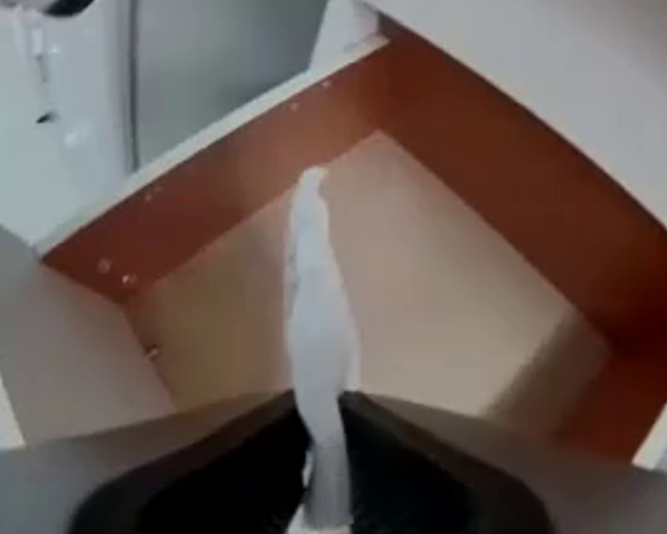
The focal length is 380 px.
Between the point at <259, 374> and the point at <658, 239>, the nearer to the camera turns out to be the point at <658, 239>.
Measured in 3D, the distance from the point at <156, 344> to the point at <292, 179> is 16 cm.
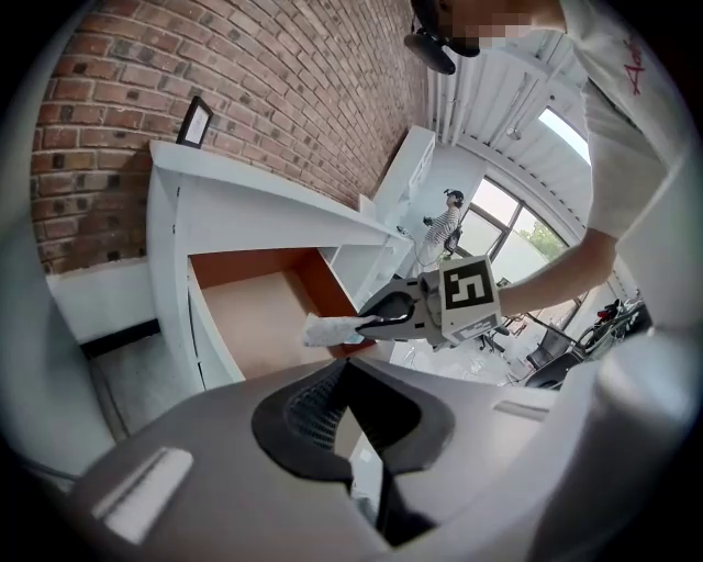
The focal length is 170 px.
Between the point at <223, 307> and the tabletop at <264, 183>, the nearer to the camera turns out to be the tabletop at <264, 183>.
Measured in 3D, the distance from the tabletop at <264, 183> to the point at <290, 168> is 85 cm.
